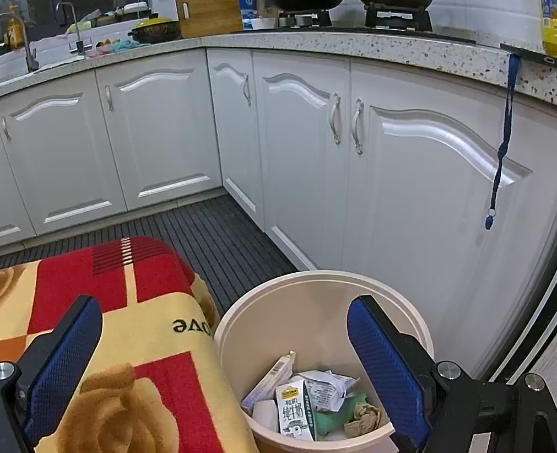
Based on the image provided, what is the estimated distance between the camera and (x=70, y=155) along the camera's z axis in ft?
3.89

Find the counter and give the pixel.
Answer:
(328,43)

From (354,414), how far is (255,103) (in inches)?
34.68

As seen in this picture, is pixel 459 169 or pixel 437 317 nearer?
pixel 459 169

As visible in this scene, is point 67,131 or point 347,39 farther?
point 67,131

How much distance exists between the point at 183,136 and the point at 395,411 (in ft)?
4.77

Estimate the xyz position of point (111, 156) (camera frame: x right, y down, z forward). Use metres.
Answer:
(-0.695, -0.294, 1.277)

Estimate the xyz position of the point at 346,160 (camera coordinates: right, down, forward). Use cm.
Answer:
(14.5, -13.5, 69.0)

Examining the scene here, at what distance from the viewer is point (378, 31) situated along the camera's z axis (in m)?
0.56

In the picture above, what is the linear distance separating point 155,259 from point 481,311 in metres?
0.49

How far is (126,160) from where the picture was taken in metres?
1.32

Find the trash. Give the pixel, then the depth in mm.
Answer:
(307, 403), 468 mm

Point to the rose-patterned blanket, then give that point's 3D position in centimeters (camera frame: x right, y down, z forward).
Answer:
[128, 395], at (-12.1, 14.8, 24.5)

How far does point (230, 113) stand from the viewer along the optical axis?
48.24 inches

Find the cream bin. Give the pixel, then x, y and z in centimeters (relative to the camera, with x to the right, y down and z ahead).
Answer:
(328, 290), at (7.4, 9.3, 48.8)

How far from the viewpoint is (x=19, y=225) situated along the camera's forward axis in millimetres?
1195

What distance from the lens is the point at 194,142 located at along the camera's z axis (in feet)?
4.70

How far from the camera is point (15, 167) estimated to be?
3.530 ft

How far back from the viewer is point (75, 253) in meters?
0.42

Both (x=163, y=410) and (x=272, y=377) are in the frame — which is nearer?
(x=163, y=410)

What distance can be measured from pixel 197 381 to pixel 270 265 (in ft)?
2.97
